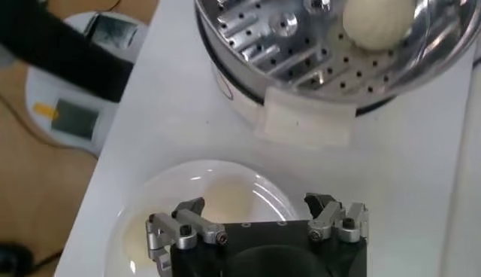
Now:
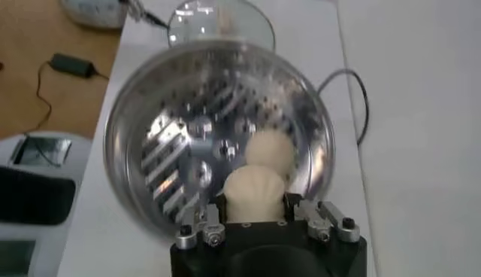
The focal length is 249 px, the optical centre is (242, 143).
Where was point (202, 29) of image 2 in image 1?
out of view
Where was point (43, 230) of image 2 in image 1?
[106, 104]
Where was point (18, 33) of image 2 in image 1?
out of view
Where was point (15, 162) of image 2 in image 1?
[88, 36]
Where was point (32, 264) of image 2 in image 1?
[94, 131]
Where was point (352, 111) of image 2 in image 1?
out of view
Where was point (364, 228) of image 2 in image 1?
[448, 167]
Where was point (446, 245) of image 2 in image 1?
out of view
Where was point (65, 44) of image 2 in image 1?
out of view
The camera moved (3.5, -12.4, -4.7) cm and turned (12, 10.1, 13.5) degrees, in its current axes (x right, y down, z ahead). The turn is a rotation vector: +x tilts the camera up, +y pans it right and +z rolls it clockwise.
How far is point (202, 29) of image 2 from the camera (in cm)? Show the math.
In image 1: out of view, so can't triangulate
Depth by eye: about 64.1 cm
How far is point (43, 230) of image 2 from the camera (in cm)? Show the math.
In image 1: (106, 104)
Lens distortion: small
Without the rotation = (106, 104) rotated by (-12, -10.1, -13.5) degrees = (42, 197)
Parallax in y = 197 - 230 = -33 px
Pixels from centre = 197 - 143 = 54 px
Depth = (focal length * move down - pixels from centre * move ahead) / parallax = (249 * (-12.4) - 54 * (-4.7)) / (-33) = (-3087.6 - (-253.8)) / (-33) = -2833.8 / (-33) = 85.9 cm
